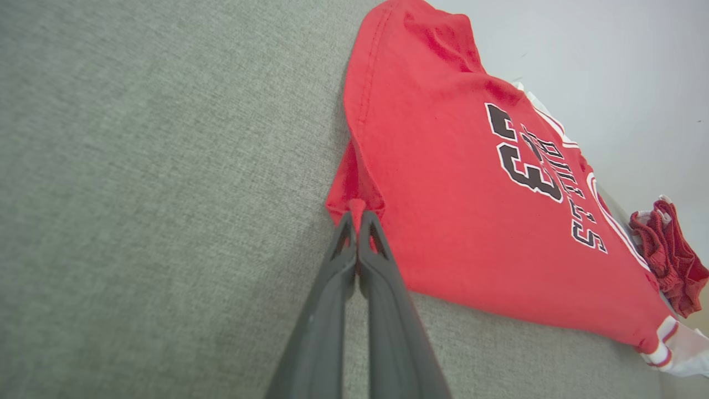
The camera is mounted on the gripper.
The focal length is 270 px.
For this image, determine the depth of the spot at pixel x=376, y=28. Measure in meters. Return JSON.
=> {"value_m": 0.193}
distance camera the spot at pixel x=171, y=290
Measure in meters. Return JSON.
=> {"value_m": 0.078}
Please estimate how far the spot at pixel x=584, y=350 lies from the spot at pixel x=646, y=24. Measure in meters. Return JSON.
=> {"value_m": 0.552}
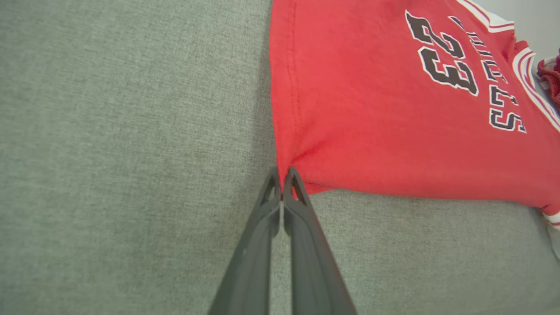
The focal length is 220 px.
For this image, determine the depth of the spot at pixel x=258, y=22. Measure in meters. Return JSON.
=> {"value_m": 0.135}
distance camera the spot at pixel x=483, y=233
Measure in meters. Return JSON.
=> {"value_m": 0.152}
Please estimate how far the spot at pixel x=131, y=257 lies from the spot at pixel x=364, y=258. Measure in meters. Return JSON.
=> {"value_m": 0.115}
